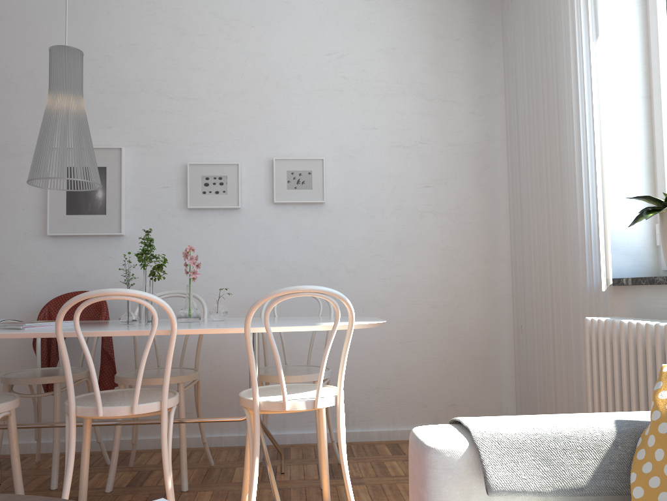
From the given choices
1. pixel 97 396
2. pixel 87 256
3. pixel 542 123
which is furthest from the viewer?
pixel 87 256

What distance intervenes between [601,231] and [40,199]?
3039 mm

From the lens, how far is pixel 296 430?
3456 millimetres

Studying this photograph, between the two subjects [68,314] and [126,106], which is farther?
[126,106]

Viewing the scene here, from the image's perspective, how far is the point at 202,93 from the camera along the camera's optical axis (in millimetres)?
3527

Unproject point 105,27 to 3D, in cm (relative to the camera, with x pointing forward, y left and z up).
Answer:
(350, 138, 141)

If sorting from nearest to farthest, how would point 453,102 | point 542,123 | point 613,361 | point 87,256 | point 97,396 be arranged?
1. point 97,396
2. point 613,361
3. point 542,123
4. point 87,256
5. point 453,102

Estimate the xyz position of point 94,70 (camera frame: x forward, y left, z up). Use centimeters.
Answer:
(348, 144, 115)

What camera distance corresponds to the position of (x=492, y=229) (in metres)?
3.62

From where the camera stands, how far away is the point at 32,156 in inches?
135

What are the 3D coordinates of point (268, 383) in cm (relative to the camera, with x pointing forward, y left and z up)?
(300, 34, -64)

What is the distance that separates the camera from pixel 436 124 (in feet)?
11.9

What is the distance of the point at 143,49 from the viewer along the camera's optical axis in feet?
11.5

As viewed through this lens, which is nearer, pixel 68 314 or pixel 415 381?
pixel 68 314

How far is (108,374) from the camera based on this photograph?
3.11m

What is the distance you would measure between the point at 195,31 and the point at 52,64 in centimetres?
129

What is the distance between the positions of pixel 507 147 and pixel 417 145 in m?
0.54

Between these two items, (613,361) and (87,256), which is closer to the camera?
(613,361)

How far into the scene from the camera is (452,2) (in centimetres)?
368

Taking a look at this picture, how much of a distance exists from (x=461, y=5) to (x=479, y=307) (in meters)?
1.92

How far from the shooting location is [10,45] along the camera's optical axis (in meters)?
3.46

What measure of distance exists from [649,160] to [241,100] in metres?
2.26

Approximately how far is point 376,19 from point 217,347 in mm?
2260
